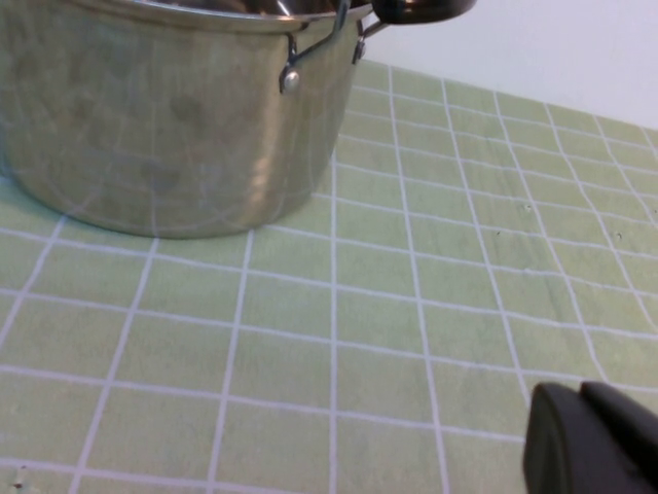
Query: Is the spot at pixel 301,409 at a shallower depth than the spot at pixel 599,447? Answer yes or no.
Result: No.
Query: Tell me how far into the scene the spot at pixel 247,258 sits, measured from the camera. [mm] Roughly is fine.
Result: 337
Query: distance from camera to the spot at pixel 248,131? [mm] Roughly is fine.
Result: 294
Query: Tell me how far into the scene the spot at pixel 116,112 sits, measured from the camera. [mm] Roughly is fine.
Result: 273
